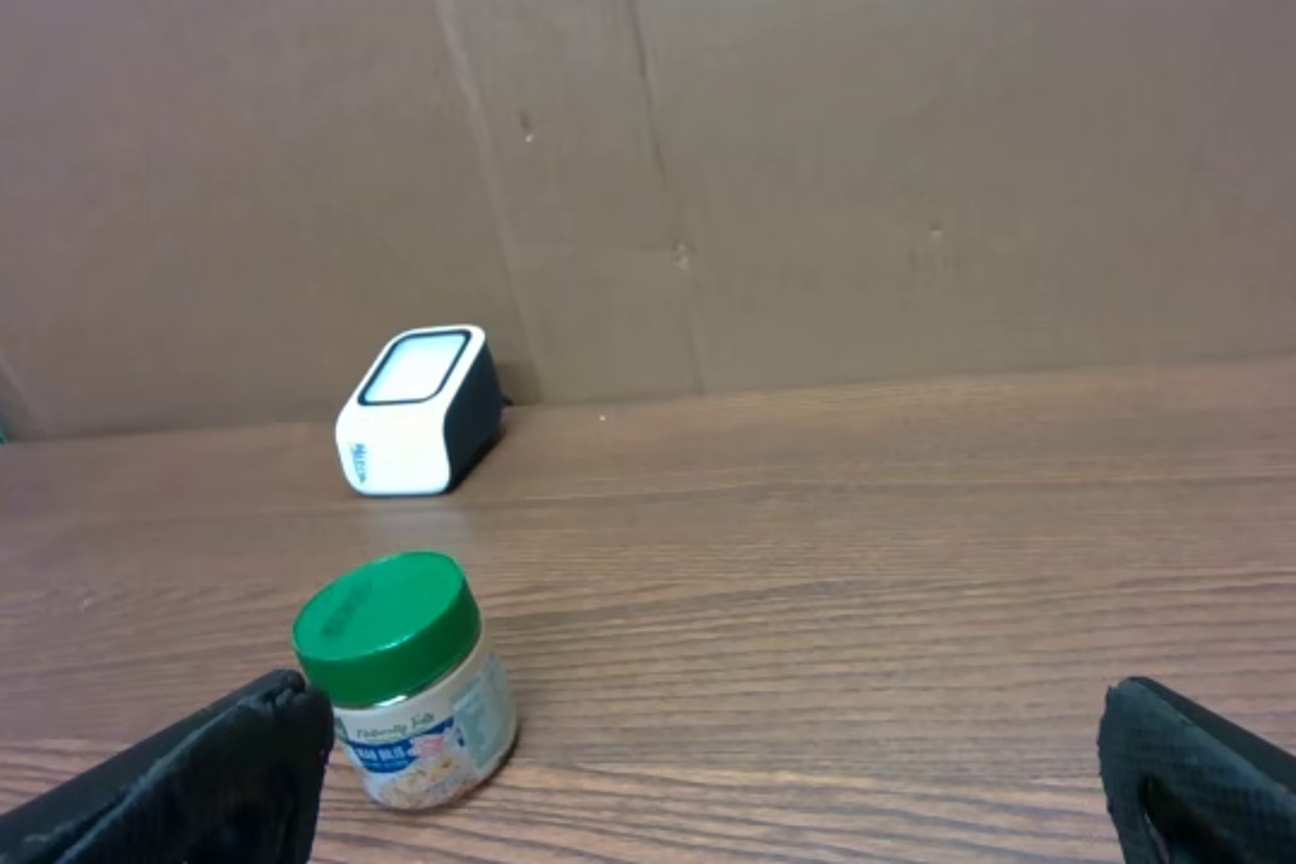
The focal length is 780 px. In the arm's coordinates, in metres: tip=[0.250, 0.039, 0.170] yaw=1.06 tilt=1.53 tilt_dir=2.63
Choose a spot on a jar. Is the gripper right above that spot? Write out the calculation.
Jar: pixel (392, 646)
Spot straight below the gripper: below the image
Offset right in the image ≈ -0.139 m
Offset up in the image ≈ 0.143 m
Image right, in the arm's axes = (cos(yaw), sin(yaw)) = (cos(1.06), sin(1.06)) = (0.489, 0.872)
Image up, in the arm's axes = (-sin(yaw), cos(yaw)) = (-0.872, 0.489)
Move = offset right * image right + offset up * image up = -0.139 * (0.489, 0.872) + 0.143 * (-0.872, 0.489) = (-0.193, -0.051) m
Target = tip + move = (0.250, 0.039) + (-0.193, -0.051) = (0.057, -0.012) m
Length of the move = sqrt((-0.193)^2 + (-0.051)^2) = 0.200 m
Lined up (within 0.02 m)? 0.200 >= 0.02, so no
